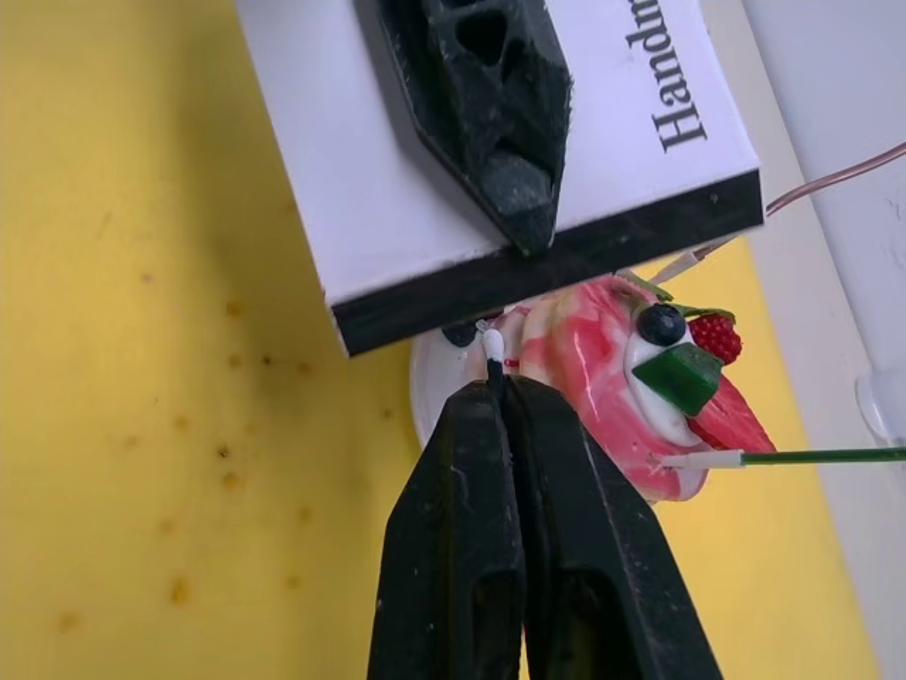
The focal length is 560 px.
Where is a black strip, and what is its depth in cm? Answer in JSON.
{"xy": [375, 319], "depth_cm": 11.1}
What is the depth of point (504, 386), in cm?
9.8
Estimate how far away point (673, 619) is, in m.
0.058
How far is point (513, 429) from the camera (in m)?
0.084
